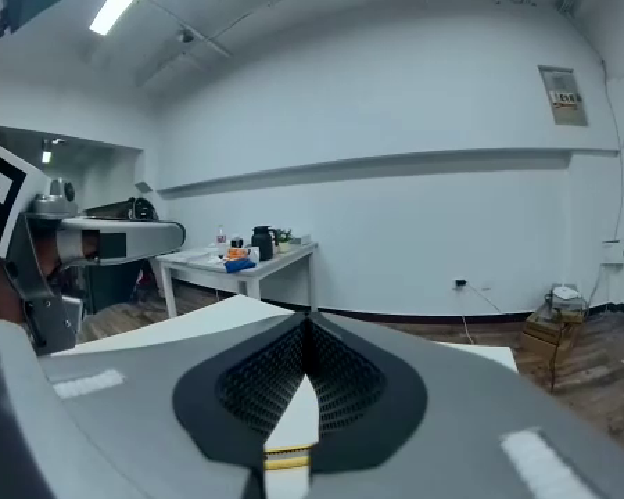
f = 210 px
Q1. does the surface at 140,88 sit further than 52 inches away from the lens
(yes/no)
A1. Yes

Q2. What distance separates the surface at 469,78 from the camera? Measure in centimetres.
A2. 107.8 centimetres or so.

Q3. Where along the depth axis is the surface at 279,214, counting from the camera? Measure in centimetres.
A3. Around 202.8 centimetres.

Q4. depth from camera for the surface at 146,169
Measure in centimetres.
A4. Around 261.7 centimetres.

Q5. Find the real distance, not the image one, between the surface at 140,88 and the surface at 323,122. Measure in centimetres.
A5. My estimate is 342.7 centimetres.

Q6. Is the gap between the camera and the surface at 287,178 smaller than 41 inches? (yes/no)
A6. No

